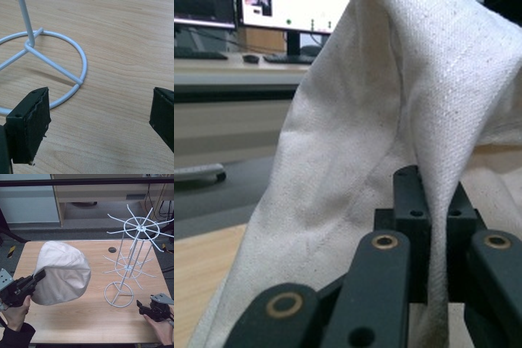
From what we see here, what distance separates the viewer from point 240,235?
561 mm

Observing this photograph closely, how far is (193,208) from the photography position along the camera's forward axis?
5.695 feet

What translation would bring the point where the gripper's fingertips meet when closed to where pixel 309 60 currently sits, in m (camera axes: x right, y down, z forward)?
(-0.233, -0.644, 1.691)

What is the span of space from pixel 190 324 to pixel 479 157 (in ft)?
1.295

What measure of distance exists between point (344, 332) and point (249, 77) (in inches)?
56.54

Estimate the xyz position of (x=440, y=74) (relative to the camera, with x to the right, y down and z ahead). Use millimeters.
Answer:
(29, -31, 95)

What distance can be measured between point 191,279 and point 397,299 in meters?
0.484

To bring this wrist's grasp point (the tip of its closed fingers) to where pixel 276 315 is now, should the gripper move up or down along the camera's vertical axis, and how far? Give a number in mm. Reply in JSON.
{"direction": "down", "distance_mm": 17}

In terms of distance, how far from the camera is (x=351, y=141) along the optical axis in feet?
0.569

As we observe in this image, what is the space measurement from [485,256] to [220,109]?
1509 millimetres

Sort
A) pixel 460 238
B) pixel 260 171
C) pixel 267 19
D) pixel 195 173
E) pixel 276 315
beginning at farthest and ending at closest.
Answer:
pixel 260 171 → pixel 195 173 → pixel 267 19 → pixel 460 238 → pixel 276 315

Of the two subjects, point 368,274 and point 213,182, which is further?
point 213,182

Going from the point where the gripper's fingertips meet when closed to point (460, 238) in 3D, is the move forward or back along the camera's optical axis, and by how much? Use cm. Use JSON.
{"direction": "back", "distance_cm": 3.3}

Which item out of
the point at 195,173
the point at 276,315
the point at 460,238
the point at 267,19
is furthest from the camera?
the point at 195,173

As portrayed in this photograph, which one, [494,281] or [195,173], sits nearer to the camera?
[494,281]

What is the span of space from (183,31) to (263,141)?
0.809 meters

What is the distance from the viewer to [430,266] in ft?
0.265

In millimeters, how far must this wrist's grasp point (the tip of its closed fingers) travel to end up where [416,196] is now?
20

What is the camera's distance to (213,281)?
1.514ft

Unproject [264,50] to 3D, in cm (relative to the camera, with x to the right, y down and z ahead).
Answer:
(-50.0, -75.7, 200.0)

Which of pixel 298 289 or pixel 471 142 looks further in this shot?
pixel 471 142

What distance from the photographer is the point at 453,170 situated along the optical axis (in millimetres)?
87

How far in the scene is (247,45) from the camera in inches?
77.16

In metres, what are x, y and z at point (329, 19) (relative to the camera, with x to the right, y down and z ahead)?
(-0.100, -0.903, 1.865)

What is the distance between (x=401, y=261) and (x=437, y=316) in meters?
0.026

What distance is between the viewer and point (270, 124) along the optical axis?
156.2 centimetres

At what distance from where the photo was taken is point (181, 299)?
43.3 cm
